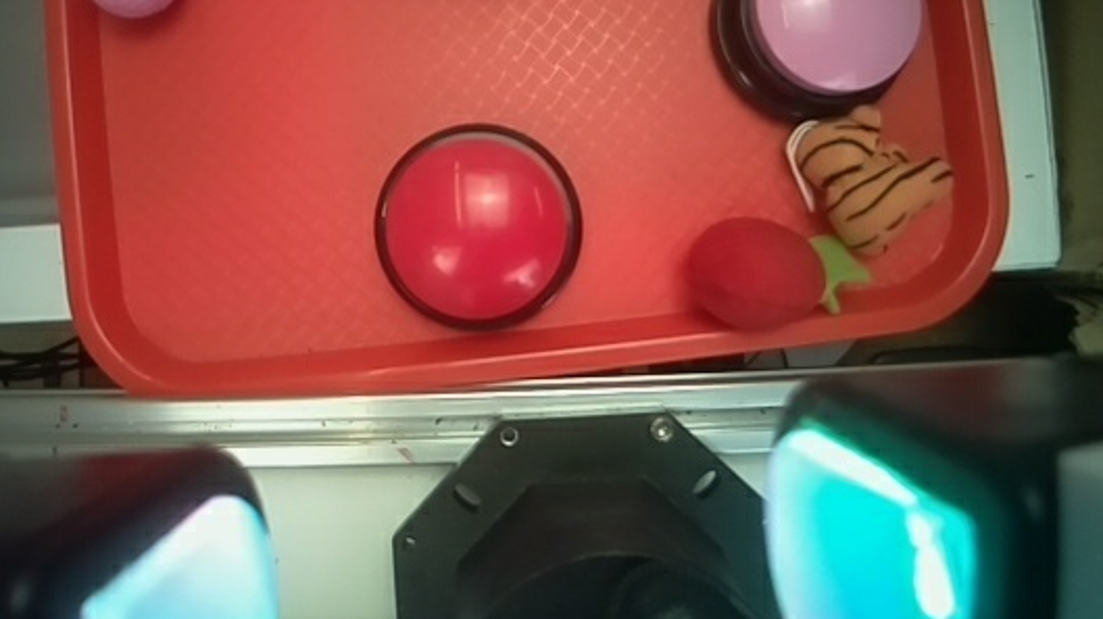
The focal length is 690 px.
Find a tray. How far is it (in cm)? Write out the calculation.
Position in the image: (232, 128)
Opposite edges: (50, 78), (980, 16)
Size in pixels = sqrt((980 - 50)^2 + (78 - 16)^2) = 932 px
Actual size ≈ 40.9 cm
Depth = focal length * actual size / size in pixels = 690 * 40.9 / 932 = 30.3 cm
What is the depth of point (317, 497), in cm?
29.2
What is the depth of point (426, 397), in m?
0.29
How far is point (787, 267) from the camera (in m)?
0.27
